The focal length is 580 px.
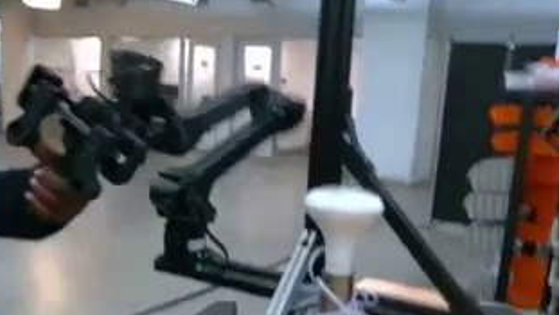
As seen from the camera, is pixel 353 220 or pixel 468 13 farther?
pixel 468 13

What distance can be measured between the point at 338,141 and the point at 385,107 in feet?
15.928

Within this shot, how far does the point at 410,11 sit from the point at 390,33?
0.821 feet

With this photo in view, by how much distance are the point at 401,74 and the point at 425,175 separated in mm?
950

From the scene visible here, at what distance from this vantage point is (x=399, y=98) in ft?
17.840

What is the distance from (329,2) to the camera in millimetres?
727

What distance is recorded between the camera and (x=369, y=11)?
5.482 metres

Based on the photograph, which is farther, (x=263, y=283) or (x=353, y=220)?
(x=263, y=283)

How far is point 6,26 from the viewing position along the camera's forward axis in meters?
5.516

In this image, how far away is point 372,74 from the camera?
5.498 m

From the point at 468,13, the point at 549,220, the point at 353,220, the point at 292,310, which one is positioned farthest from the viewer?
the point at 468,13

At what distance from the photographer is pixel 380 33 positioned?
215.25 inches

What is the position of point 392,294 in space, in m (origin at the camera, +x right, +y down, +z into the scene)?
(0.154, 0.185, 0.768)

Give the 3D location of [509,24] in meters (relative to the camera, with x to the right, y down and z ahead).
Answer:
(1.974, -1.127, 5.064)

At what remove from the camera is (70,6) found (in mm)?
5552

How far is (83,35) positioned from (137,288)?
3.170 metres

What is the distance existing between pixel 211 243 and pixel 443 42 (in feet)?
15.661

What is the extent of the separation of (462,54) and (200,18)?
236.7 centimetres

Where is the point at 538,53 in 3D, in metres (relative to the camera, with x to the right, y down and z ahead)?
(1.865, -0.742, 4.223)

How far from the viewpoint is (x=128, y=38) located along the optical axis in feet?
18.346

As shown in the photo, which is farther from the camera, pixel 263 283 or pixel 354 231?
pixel 263 283

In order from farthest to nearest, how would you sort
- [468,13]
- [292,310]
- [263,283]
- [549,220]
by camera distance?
[468,13]
[549,220]
[263,283]
[292,310]

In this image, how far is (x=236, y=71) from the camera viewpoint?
5455mm
